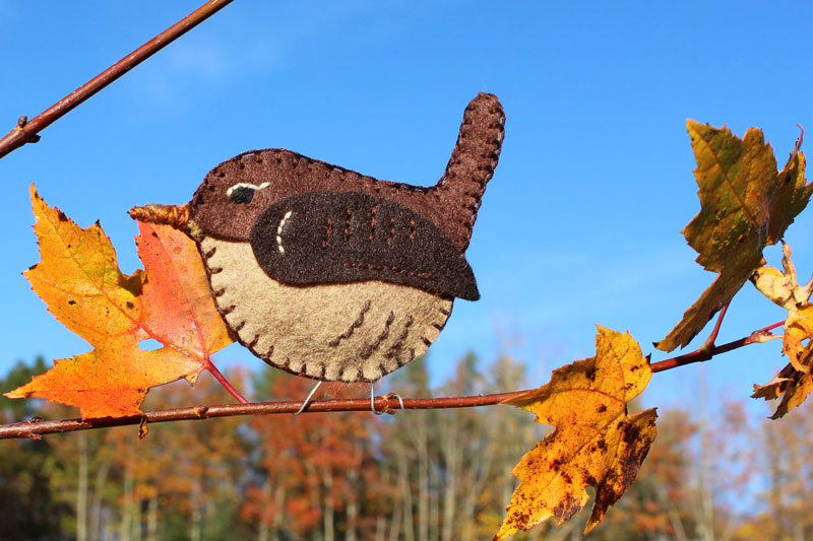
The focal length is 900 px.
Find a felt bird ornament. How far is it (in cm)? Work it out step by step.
Pixel: (337, 252)
Endpoints: (209, 279), (472, 224)
Span in pixels = sqrt((472 - 209)^2 + (279 - 224)^2) = 269 px
Actual span ≈ 8.0 cm
Depth = focal length * actual span / span in pixels = 900 * 8.0 / 269 = 26.8 cm
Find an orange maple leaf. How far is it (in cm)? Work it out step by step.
Pixel: (121, 314)
Endpoints: (32, 186), (164, 383)
Span in pixels = sqrt((164 - 32)^2 + (383 - 186)^2) = 237 px
Actual span ≈ 6.9 cm
Depth = focal length * actual span / span in pixels = 900 * 6.9 / 237 = 26.2 cm
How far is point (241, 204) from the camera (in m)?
0.264
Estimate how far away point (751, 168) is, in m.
0.226
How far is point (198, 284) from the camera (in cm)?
27.0
